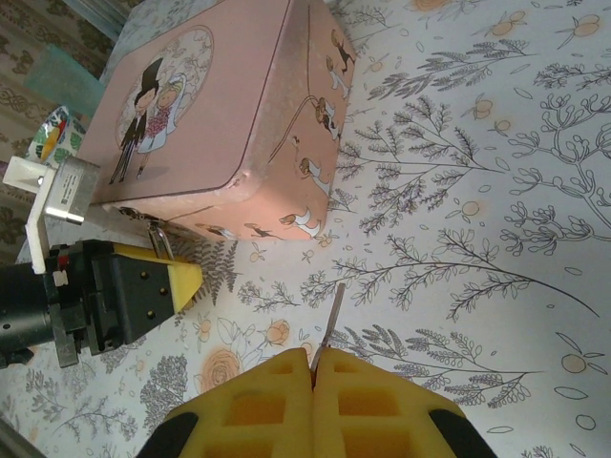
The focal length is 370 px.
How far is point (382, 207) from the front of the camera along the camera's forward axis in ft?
0.800

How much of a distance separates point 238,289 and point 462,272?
16.5 cm

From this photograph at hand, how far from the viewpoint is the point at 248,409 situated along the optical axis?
0.240ft

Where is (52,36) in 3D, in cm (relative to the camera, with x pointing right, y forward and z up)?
(-48.2, 69.5, 36.2)

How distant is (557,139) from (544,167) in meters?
0.017

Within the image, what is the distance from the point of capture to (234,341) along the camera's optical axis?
0.890 feet

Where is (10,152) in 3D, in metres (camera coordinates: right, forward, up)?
(-0.517, 0.641, 0.133)

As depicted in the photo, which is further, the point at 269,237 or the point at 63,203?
the point at 269,237

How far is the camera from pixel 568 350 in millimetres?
163

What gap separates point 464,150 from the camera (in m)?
0.227

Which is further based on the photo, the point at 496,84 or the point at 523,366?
the point at 496,84

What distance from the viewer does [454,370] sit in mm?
185

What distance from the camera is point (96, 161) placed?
319 millimetres

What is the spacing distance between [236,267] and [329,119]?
135 millimetres

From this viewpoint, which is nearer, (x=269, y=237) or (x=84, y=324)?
(x=84, y=324)

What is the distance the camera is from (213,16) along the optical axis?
11.65 inches

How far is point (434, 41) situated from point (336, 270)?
7.20 inches
